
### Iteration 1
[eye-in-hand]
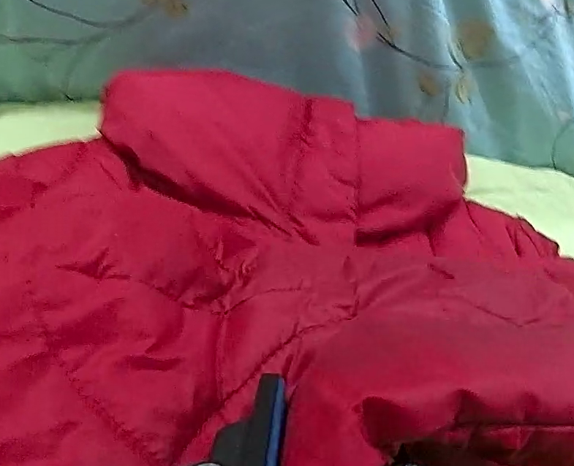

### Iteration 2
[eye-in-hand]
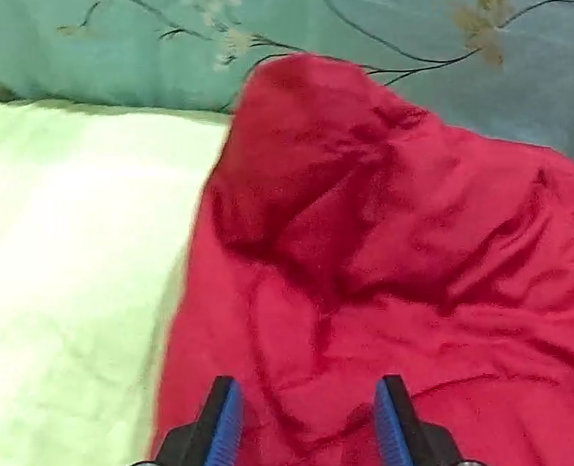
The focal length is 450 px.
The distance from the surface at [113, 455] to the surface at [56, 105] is 291 millimeters.
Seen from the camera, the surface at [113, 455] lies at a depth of 180 millimeters.
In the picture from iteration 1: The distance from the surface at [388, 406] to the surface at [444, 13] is 355 millimeters.
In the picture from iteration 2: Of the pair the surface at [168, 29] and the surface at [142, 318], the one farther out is the surface at [168, 29].
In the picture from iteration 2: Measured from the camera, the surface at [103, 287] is 237 millimeters away.
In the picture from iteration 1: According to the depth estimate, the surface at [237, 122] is 275 millimeters from the camera.
